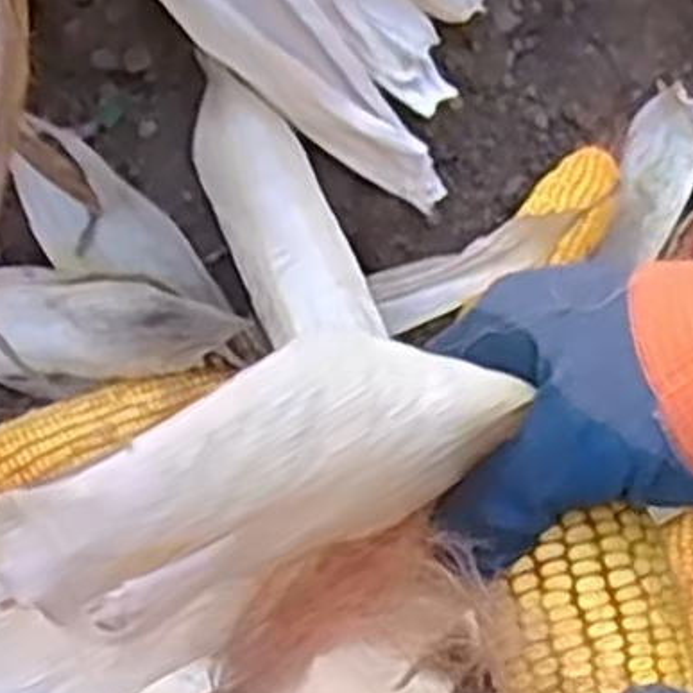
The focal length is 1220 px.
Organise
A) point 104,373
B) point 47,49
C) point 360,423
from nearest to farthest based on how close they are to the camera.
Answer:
1. point 360,423
2. point 104,373
3. point 47,49

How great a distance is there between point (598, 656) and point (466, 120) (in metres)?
0.512

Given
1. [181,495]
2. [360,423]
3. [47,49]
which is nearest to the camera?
[181,495]

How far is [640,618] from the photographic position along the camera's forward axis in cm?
32.4

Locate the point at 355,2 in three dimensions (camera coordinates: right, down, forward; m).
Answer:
(0.007, -0.198, 0.739)

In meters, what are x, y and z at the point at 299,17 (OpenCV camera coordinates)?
(-0.025, -0.187, 0.730)

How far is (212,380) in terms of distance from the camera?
2.275 feet

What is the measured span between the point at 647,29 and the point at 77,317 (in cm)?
41.8

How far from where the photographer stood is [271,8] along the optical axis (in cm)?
72.7

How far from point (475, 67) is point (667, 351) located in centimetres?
52.1

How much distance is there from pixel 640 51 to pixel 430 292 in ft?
0.791

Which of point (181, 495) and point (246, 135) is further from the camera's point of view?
point (246, 135)

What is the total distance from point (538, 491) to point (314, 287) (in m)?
0.394

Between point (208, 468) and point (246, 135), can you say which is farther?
point (246, 135)

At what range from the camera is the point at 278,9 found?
28.63 inches

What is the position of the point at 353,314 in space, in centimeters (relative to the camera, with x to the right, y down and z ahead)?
(0.5, -1.7, 69.3)

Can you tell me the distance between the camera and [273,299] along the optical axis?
70.2 cm

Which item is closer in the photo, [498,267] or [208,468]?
[208,468]

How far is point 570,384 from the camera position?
30.5cm

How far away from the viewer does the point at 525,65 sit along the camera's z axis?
0.798 m

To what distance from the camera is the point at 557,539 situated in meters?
0.333

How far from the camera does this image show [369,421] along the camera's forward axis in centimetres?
27.7

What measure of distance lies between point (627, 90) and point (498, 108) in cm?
9.8
